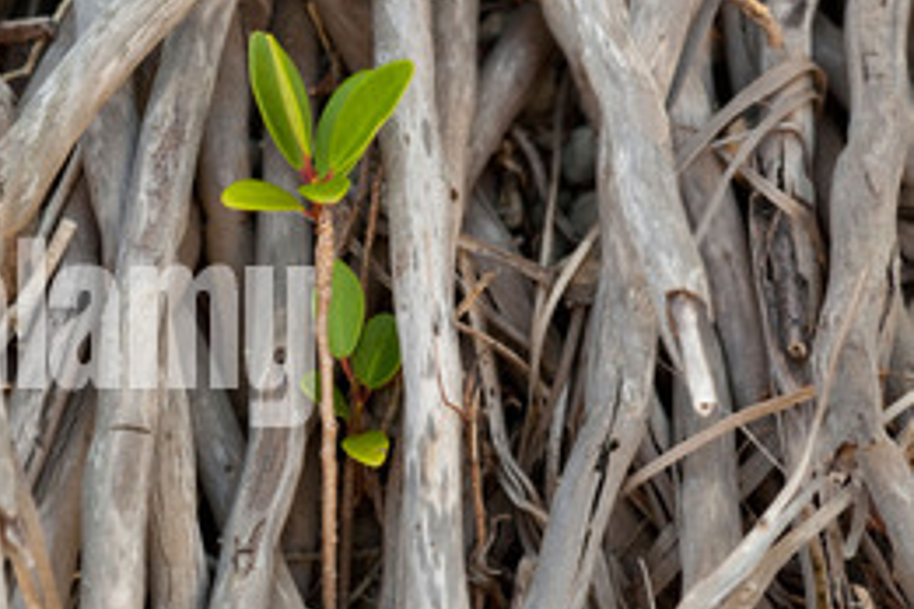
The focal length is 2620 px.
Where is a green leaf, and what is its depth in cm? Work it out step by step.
Pixel: (281, 99)
Edge pixels: (257, 33), (302, 169)
Size in pixels = √((302 - 257)² + (169 - 33)²) = 143 px
Physical size ≈ 3.7 cm
Distance from the camera = focal length · physical size / size in pixels = 2620 · 3.7 / 143 = 67.8 cm
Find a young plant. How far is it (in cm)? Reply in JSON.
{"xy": [334, 278], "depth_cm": 69.7}
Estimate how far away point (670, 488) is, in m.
0.706
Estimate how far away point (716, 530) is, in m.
0.684
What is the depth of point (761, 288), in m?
0.720
